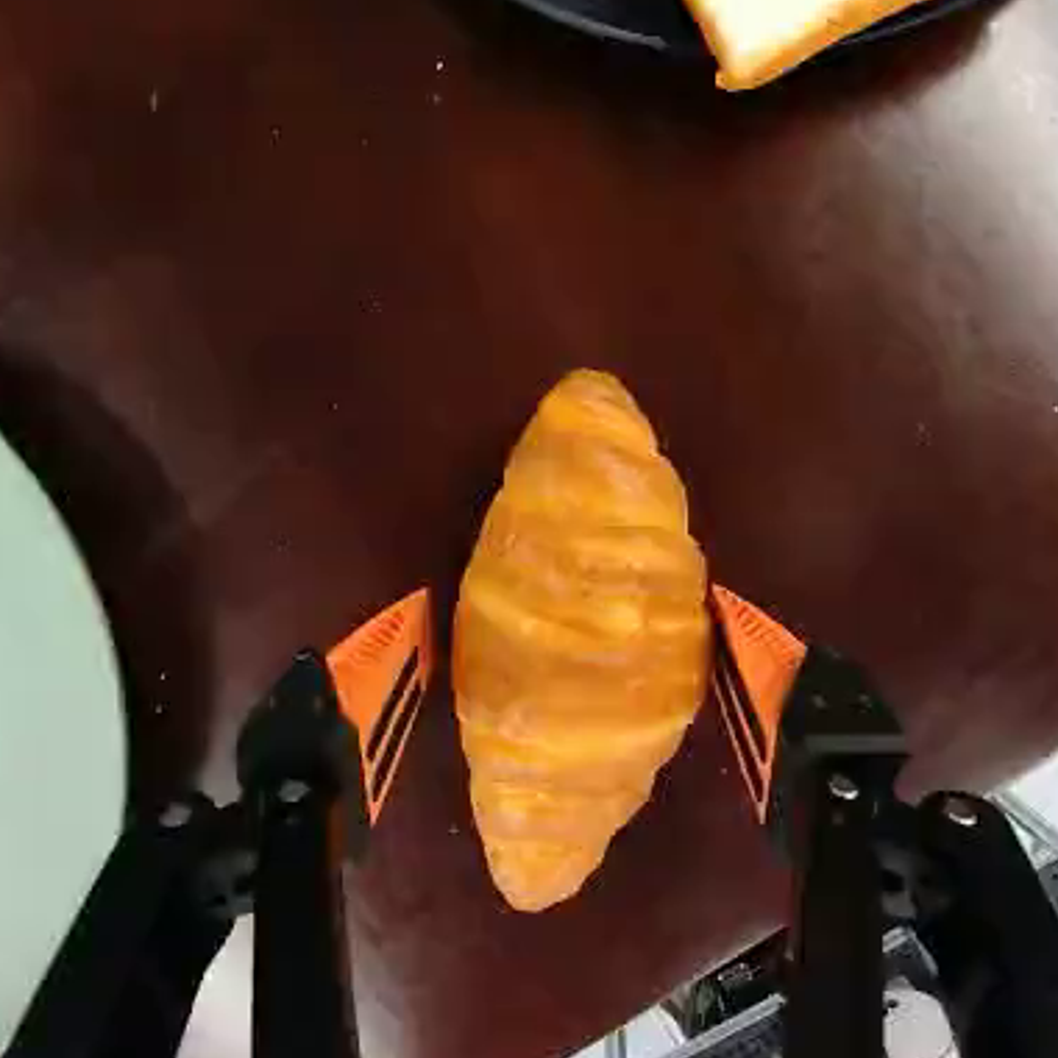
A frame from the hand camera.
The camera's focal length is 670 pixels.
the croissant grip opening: 2.4 in.
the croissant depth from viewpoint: 6.0 in.
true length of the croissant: 5.2 in.
